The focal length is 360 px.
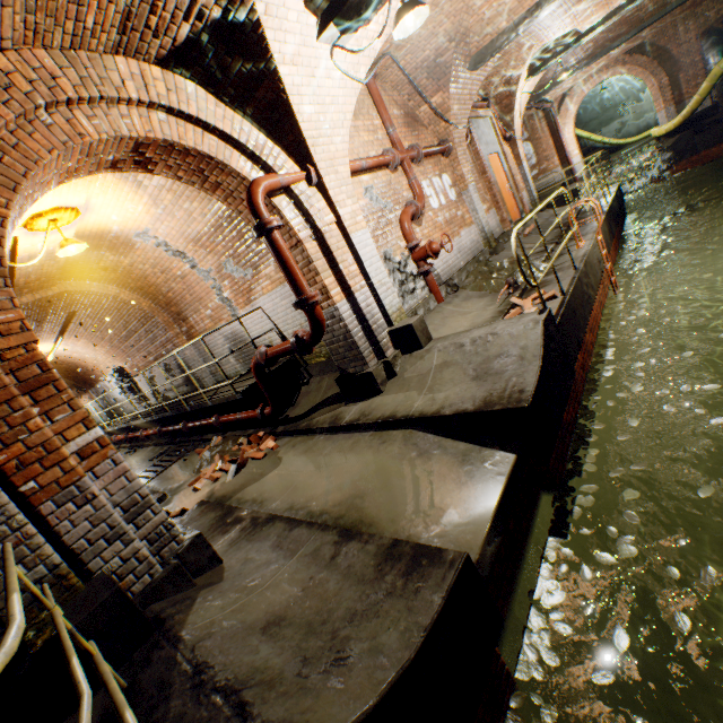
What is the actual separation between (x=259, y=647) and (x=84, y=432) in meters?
2.18

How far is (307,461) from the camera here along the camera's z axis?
5.04m

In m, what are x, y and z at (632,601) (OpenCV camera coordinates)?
(3.70, 3.28, 4.94)

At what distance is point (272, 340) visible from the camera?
25.6 ft

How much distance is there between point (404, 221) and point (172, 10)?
13.7ft

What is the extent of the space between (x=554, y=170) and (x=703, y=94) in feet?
21.2

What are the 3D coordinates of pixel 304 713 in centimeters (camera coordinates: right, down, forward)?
(-25, 157, 161)

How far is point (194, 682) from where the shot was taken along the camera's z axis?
1.98m

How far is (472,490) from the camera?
10.9 ft

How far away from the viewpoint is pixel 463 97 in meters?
8.20

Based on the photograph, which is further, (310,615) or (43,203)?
(43,203)

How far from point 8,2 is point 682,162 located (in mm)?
21449

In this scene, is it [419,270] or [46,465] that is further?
[419,270]

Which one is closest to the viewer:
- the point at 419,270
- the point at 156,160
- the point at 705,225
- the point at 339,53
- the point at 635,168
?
the point at 156,160

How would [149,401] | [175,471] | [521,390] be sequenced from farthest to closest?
[149,401]
[175,471]
[521,390]

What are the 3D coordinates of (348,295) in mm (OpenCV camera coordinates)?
(-195, -994, 5438)

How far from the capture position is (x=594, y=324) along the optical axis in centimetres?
648

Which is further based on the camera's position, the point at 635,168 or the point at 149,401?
the point at 635,168

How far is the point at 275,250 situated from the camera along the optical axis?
14.6ft

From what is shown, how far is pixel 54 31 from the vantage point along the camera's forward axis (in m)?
3.14

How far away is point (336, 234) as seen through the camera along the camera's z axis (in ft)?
17.5

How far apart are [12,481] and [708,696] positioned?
25.1 feet

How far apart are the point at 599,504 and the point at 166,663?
16.3 feet
